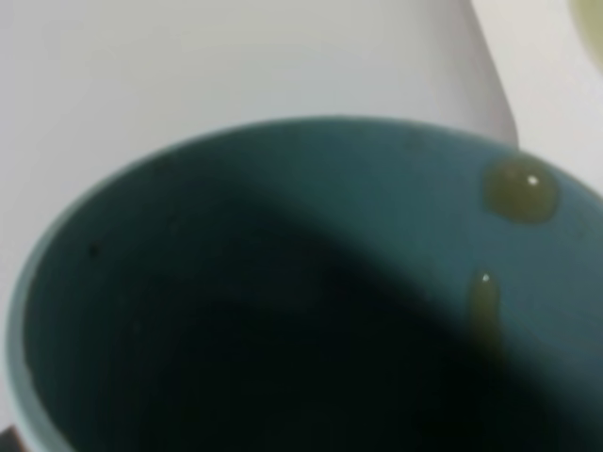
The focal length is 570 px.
I need to know if the spot at pixel <2, 178> is closer than 700 millimetres to the camera.
Answer:
yes
